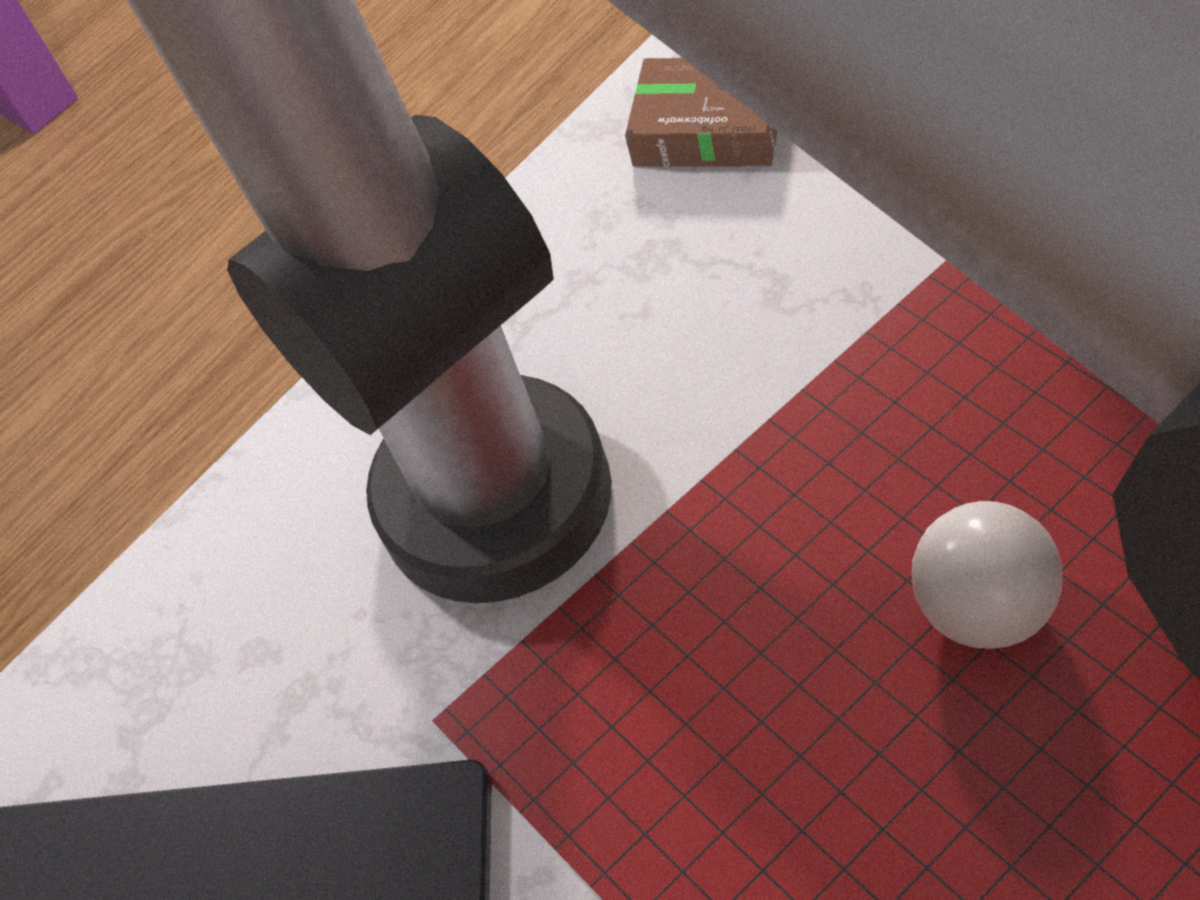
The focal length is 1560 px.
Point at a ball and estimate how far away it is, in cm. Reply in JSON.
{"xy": [987, 575], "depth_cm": 69.0}
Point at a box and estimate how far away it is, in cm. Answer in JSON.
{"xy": [692, 121], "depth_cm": 93.7}
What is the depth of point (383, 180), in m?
0.617
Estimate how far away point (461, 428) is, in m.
0.726
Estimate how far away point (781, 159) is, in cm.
94.5
